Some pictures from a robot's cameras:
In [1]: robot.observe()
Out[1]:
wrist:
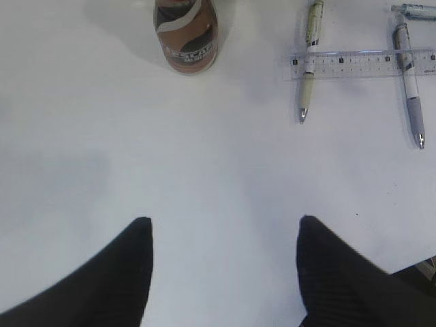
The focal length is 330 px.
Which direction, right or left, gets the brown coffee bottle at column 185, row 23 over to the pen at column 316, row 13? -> Right.
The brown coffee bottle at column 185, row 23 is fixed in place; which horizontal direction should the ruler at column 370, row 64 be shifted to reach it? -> Left.
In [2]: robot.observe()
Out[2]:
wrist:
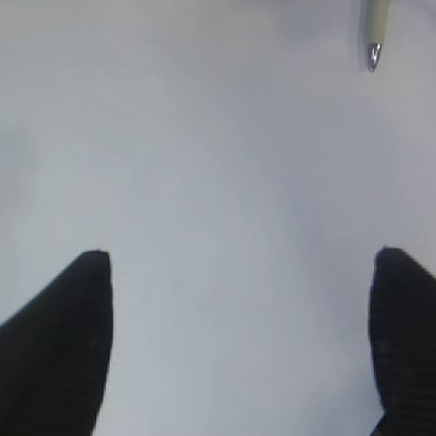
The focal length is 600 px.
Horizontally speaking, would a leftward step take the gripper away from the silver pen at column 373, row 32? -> Yes.
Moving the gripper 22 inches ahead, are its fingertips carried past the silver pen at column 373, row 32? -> Yes.
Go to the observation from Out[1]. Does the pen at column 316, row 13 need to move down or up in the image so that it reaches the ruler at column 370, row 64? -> Down.
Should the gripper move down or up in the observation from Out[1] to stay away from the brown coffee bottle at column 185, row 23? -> Down.
